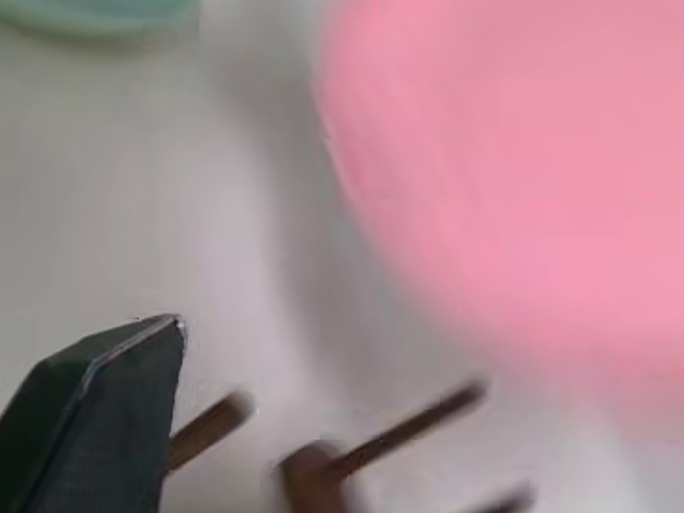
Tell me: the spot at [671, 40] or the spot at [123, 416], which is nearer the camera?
the spot at [123, 416]
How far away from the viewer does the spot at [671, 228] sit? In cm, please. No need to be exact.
22 cm
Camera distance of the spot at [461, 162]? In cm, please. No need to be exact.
23 cm
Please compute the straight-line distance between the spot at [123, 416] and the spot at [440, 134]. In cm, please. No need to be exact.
18 cm
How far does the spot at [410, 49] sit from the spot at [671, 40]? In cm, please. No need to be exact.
9 cm
